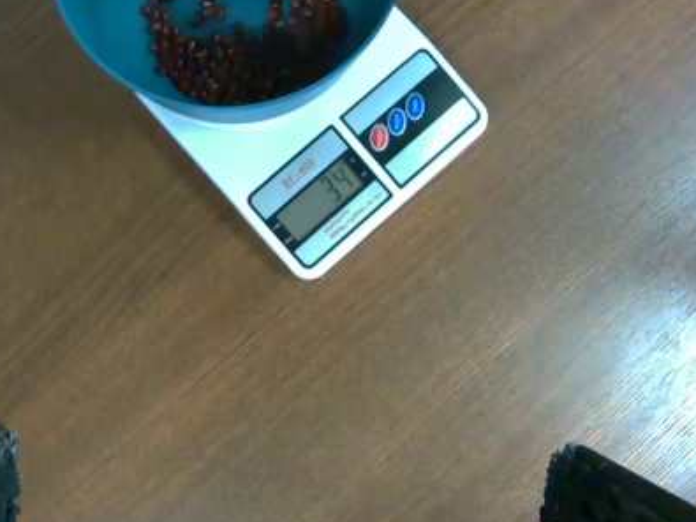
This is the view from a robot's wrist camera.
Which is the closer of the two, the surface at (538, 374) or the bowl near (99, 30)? The bowl near (99, 30) is closer.
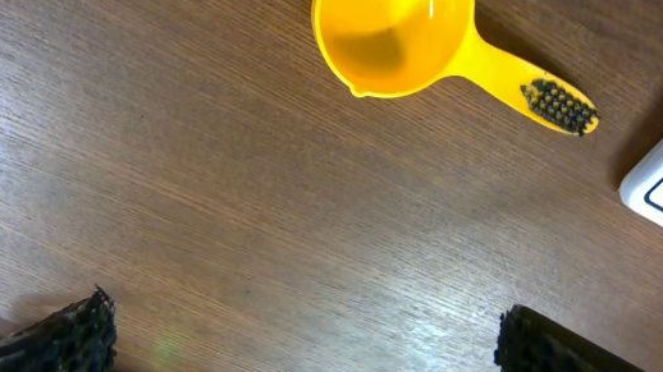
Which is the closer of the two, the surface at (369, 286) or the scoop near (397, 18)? The scoop near (397, 18) is closer.
